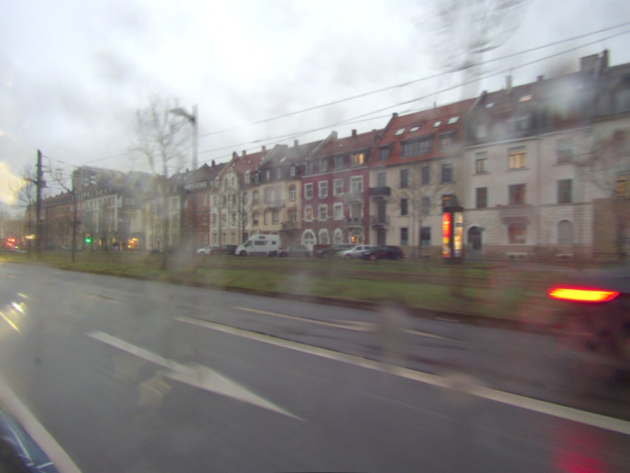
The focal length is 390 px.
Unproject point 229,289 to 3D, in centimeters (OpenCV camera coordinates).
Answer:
(-252, 151, 1171)

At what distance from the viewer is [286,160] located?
64278 mm

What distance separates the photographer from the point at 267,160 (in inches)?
2672

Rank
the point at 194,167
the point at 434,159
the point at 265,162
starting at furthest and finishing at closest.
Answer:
the point at 265,162 → the point at 434,159 → the point at 194,167

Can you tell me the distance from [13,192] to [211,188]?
39.7m

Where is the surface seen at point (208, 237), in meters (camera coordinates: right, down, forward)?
(-19.70, 0.16, 73.47)

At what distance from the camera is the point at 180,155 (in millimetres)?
16925

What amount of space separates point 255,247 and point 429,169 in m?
22.2

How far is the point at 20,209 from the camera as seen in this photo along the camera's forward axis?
114ft

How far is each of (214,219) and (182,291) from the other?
62.2 m

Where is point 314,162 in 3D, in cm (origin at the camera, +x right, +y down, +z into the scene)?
(-5, -1015, 5583)

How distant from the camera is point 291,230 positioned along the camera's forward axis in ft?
192

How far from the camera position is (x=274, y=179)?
200 feet

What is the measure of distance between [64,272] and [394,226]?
1317 inches

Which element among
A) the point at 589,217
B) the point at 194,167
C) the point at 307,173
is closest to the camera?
the point at 194,167

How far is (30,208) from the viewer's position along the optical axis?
35403mm

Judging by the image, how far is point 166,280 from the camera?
14733 mm

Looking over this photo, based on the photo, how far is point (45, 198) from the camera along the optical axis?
35915mm

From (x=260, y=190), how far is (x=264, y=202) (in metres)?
2.28

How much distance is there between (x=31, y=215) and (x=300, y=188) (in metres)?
32.0

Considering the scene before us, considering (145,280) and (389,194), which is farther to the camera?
(389,194)

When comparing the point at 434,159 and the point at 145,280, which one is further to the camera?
the point at 434,159

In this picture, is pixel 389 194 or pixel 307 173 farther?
pixel 307 173
